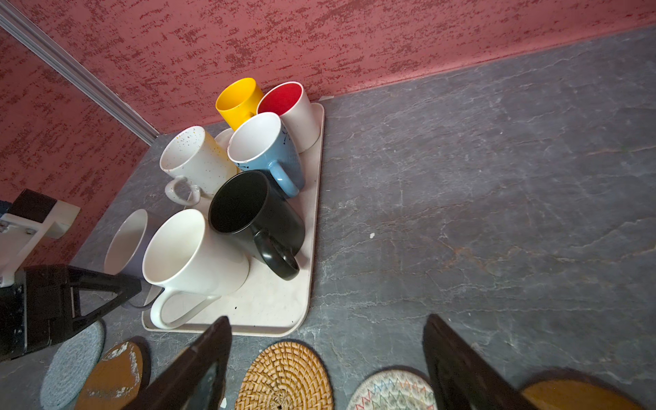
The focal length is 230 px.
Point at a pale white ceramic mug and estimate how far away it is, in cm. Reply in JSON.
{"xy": [194, 160], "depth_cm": 35.3}
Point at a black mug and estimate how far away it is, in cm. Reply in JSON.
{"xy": [265, 228], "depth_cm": 24.9}
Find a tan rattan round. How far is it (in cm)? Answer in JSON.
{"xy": [285, 382], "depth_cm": 23.6}
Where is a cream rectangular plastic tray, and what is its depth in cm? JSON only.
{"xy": [265, 309], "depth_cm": 28.6}
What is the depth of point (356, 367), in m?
0.225
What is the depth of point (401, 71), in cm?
43.0
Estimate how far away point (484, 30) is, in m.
0.359
